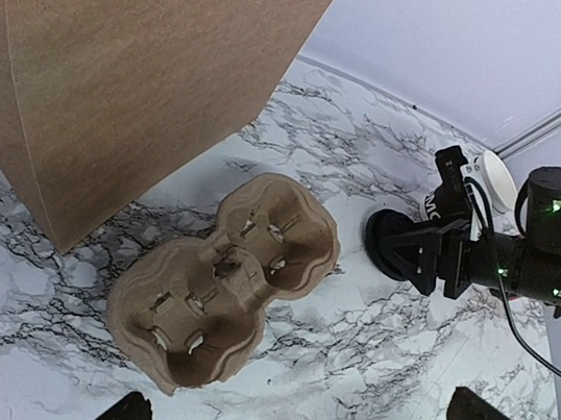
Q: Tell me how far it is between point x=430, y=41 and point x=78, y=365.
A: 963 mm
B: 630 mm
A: B: 630 mm
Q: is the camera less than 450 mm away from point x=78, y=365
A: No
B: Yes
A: B: Yes
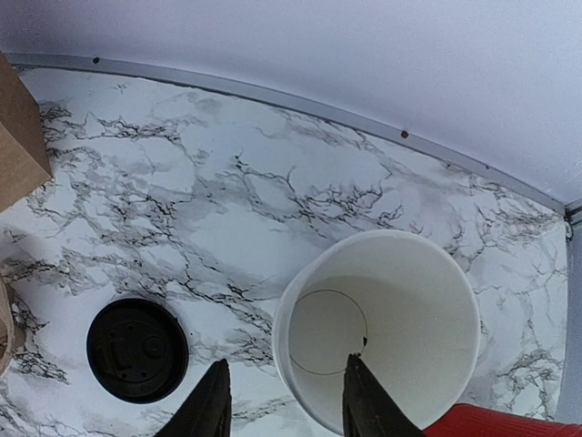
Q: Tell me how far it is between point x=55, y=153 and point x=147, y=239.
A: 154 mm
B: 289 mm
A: A: 154 mm
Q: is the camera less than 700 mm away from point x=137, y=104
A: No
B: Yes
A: B: Yes
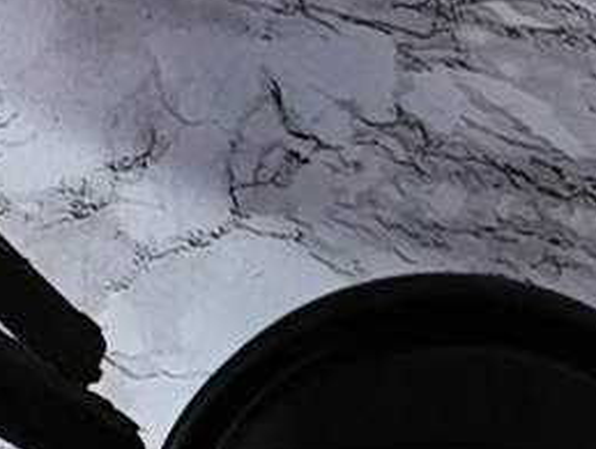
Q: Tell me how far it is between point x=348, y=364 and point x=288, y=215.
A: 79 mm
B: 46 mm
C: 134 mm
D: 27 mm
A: C: 134 mm
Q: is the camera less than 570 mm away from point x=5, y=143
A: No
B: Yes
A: B: Yes
